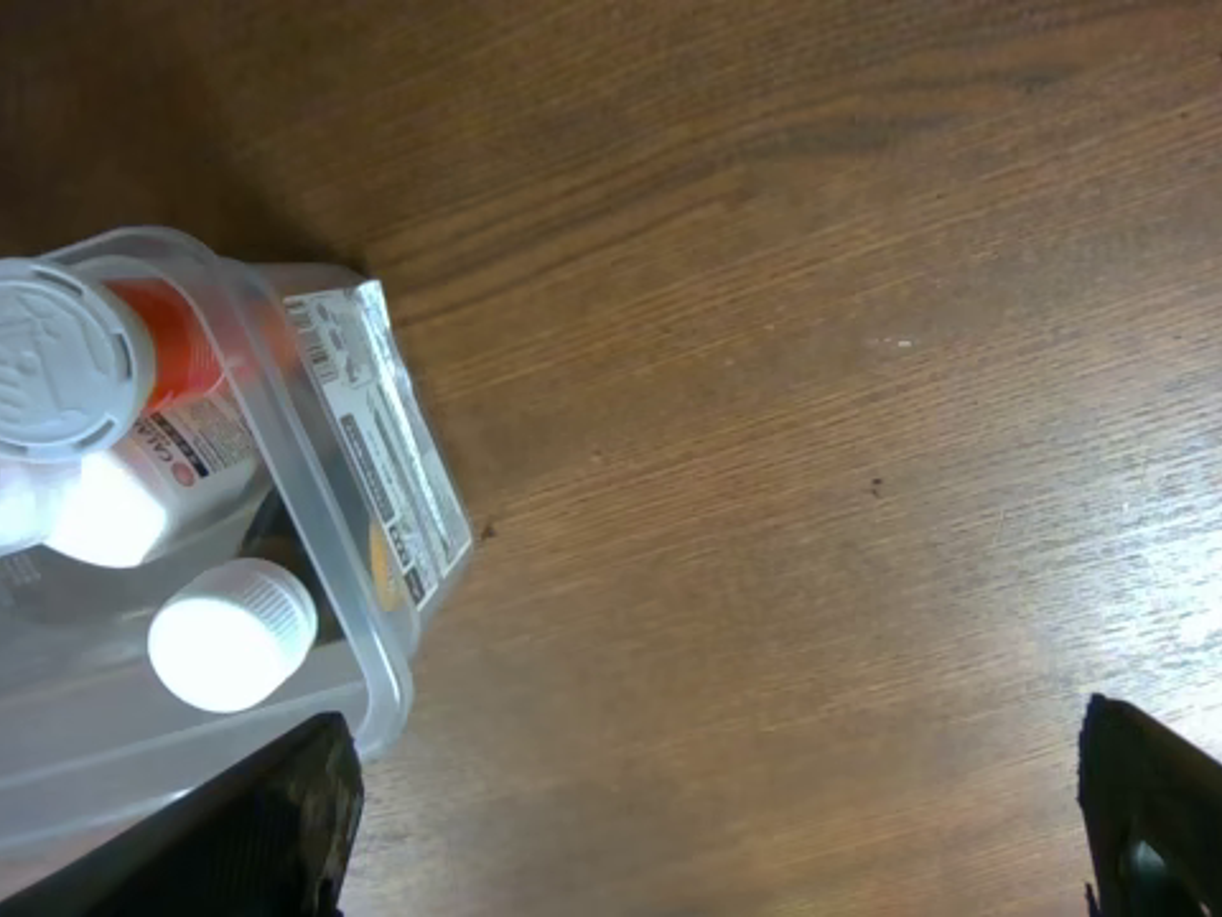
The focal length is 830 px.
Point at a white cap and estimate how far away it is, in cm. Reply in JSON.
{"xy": [238, 625], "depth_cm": 17.7}
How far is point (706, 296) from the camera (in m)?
0.263
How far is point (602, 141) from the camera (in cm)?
25.3
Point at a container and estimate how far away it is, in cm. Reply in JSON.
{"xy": [39, 739], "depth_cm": 28.0}
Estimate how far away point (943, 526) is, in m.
0.279
